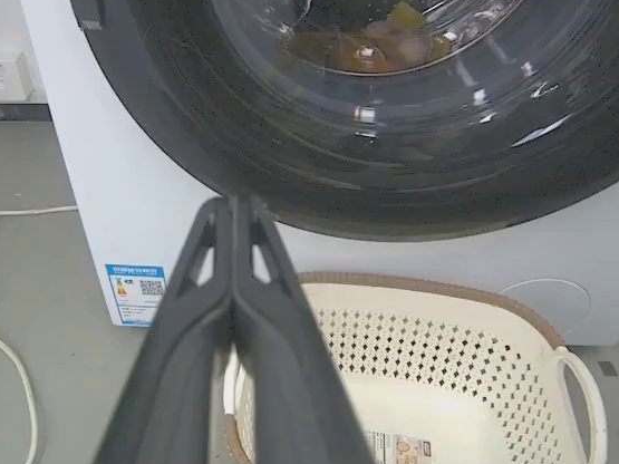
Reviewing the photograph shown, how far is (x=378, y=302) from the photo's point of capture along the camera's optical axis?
61.6cm

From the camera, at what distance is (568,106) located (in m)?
0.443

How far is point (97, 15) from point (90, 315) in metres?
0.481

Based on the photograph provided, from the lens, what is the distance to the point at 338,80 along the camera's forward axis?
0.491 meters

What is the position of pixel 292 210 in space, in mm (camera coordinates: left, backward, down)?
(15, -503, -20)

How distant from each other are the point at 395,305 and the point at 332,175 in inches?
7.61

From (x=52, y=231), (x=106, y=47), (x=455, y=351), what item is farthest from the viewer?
(x=52, y=231)

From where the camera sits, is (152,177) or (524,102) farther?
(152,177)

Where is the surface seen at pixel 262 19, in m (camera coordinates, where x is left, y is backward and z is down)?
(0.038, -0.448, -0.179)

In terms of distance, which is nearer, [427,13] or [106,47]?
[106,47]

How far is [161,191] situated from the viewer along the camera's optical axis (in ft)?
1.776

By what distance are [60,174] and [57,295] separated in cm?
31.0

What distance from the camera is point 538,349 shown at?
0.570 metres

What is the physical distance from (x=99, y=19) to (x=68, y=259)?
1.742ft

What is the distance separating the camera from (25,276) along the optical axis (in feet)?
2.605

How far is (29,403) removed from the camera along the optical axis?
2.112 ft

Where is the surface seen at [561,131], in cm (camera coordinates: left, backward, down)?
(-19.9, -45.3, -8.1)

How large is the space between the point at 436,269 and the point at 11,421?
20.40 inches

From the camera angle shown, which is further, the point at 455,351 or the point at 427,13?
the point at 455,351

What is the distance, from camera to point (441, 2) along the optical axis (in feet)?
1.476

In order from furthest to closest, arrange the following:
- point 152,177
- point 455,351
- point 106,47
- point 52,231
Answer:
point 52,231
point 455,351
point 152,177
point 106,47

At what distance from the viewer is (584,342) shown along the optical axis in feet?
2.287

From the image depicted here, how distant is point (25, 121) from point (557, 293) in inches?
41.79
